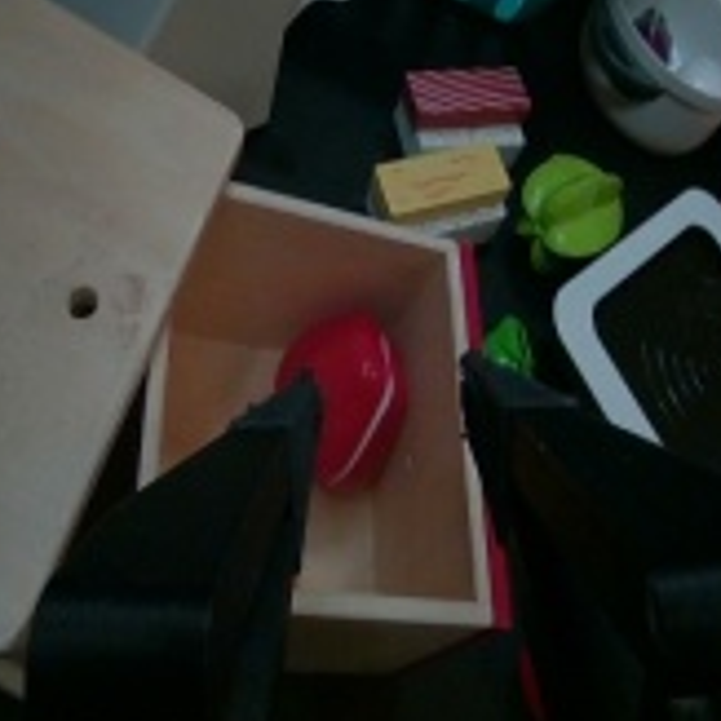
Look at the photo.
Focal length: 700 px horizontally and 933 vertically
How far does the spot at pixel (117,81) lie from the point of view of this shot? A rough figure will do. 22 cm
Compute the norm of the vector from the spot at pixel (15,466) to the spot at pixel (37,130). A rough figure will do. 8 cm
Estimate the distance between the camera and the spot at pixel (11,148). A rough figure will do. 20 cm
Depth estimate for the spot at pixel (37,550), please. A rough figure will do. 17 cm
Is the spot at pixel (15,466) nearer the camera than the spot at pixel (103,121), or is it the reverse? the spot at pixel (15,466)
What depth would a depth sensor at the camera report for the spot at pixel (130,263)? A rough figure will do. 20 cm
I want to know how far the spot at pixel (37,130) is from the camera. A rough figure will do. 20 cm
